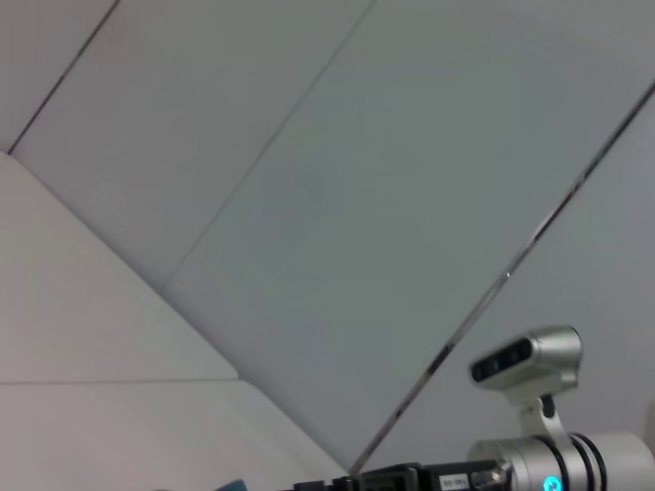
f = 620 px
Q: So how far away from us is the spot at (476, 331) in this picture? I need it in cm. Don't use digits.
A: Seventy-six centimetres
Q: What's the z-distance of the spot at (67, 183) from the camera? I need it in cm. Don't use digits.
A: One hundred two centimetres
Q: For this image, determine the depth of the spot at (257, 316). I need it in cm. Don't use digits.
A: Eighty-seven centimetres
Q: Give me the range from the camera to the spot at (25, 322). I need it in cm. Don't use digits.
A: Fifty-eight centimetres
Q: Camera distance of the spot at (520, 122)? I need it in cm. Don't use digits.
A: Seventy-eight centimetres
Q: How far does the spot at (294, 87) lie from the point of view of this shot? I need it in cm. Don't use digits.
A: Eighty-nine centimetres
